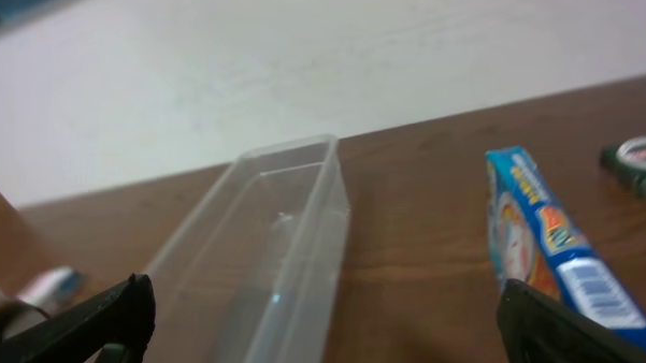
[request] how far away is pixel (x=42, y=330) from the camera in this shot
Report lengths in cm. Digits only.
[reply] 6.5
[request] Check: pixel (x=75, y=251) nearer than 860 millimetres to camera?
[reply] Yes
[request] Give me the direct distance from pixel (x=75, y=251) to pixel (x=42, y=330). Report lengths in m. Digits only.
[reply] 0.626
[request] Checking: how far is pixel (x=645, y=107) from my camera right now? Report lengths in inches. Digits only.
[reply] 16.7
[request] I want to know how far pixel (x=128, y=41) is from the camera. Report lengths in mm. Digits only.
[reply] 608
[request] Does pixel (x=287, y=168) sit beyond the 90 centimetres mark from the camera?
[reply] No
